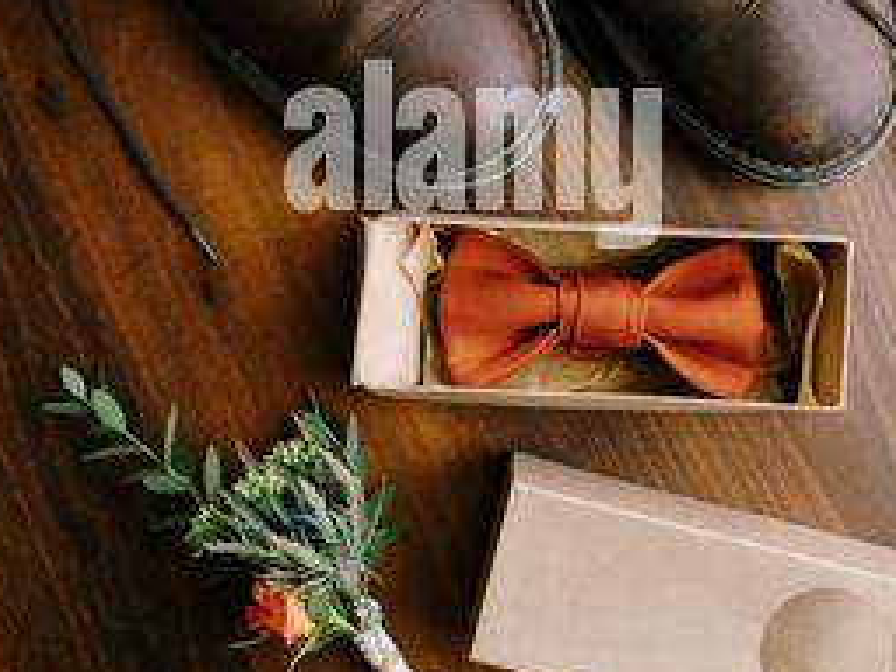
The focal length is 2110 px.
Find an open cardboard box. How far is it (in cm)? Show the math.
Position in the image: (582, 243)
Edges: (362, 306), (848, 323)
Size in the image = √((848 - 362)² + (323 - 306)²) = 486 px
Real size ≈ 16.2 cm
Depth = focal length · real size / size in the image = 2110 · 16.2 / 486 = 70.3 cm
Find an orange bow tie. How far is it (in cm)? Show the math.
Position in the image: (600, 313)
Edges: (442, 306), (764, 323)
Size in the image = √((764 - 442)² + (323 - 306)²) = 322 px
Real size ≈ 10.7 cm
Depth = focal length · real size / size in the image = 2110 · 10.7 / 322 = 70.1 cm
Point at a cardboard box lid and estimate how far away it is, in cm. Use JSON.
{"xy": [729, 617], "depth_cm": 68.0}
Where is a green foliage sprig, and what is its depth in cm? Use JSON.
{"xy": [271, 526], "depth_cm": 70.5}
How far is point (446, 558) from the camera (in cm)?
73.7
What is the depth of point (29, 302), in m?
0.743
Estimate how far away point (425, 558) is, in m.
0.737
